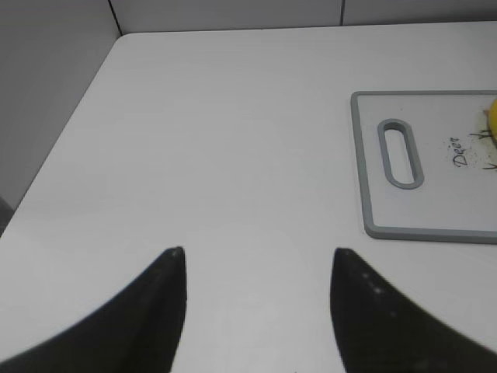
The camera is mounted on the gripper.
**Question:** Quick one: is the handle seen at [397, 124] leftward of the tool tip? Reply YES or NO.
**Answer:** NO

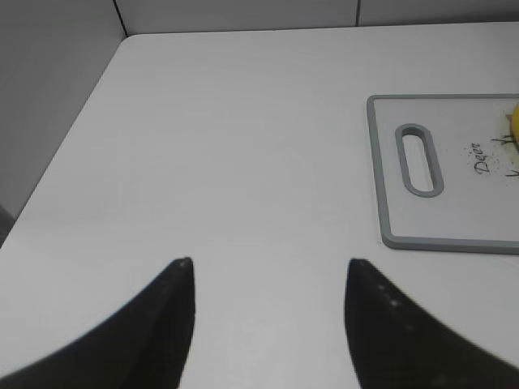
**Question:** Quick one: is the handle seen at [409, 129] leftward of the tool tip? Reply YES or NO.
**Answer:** NO

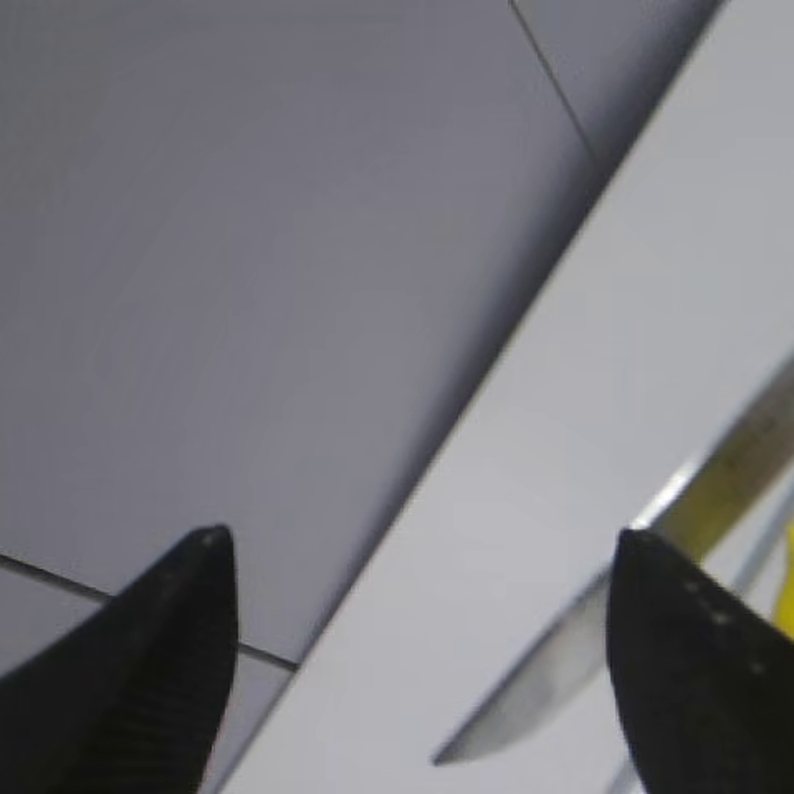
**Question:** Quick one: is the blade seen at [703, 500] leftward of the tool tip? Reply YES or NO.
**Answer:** NO

